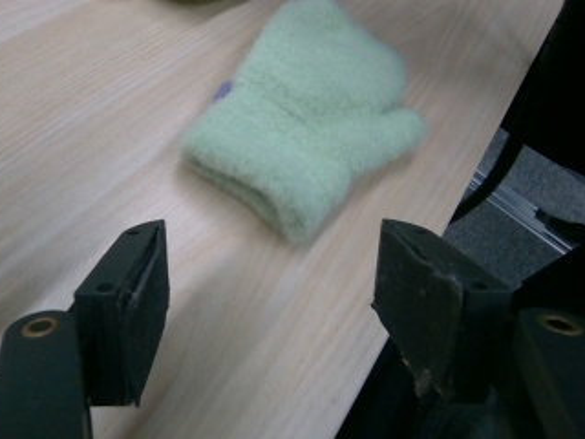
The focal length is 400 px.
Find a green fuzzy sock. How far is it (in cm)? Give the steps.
Pixel: (309, 123)
Edges: (239, 67), (375, 169)
Apparent size = √((375 − 239)² + (169 − 67)²) = 170 px
Real size ≈ 7.0 cm
Depth = focal length × real size / apparent size = 400 × 7.0 / 170 = 16.5 cm
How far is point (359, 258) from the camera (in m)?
0.155
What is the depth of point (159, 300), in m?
0.093
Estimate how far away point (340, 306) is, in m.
0.144
